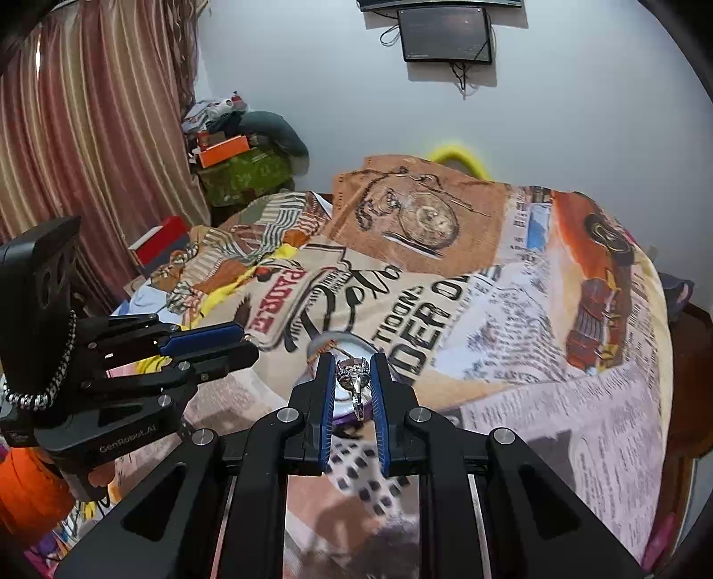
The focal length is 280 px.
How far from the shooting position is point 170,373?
0.119 metres

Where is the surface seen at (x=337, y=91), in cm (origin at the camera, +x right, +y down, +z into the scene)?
(-5.5, -110.1, 119.1)

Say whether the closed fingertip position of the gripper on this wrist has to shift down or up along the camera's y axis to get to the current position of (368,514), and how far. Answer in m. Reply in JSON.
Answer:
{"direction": "down", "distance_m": 0.121}

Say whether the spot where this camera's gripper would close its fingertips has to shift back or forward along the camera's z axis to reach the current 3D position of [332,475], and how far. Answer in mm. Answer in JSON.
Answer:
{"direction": "forward", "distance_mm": 47}

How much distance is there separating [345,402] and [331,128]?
1553 millimetres

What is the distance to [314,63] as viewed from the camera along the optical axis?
3.639 ft

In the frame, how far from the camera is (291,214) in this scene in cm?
100.3

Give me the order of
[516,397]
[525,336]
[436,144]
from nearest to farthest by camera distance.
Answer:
[516,397] → [525,336] → [436,144]

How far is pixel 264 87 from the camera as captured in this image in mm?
1342

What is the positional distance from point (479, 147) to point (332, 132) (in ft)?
2.699

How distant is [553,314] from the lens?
29.5 cm

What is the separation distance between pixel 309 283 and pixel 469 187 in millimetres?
496

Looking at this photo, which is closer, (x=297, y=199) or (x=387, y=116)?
(x=297, y=199)

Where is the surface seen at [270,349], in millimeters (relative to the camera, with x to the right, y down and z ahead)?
(-93, 66, 321)

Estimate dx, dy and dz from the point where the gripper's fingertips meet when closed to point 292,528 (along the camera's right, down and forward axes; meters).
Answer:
(-0.040, 0.131, 0.012)

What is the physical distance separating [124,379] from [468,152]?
1.429m

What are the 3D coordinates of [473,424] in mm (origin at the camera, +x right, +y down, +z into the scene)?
(102, 105, 189)

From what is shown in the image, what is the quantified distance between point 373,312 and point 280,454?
0.278m

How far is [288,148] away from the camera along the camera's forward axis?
1483 mm

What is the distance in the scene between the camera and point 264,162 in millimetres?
1456

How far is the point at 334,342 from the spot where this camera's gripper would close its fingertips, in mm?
155

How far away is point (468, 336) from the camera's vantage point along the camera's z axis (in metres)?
0.287

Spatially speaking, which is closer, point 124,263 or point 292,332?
point 292,332

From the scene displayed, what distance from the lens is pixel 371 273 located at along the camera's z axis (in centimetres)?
43.9

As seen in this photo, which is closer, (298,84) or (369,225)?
(369,225)

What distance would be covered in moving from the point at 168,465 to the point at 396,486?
0.171 m

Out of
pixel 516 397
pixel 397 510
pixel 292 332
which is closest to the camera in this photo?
pixel 397 510
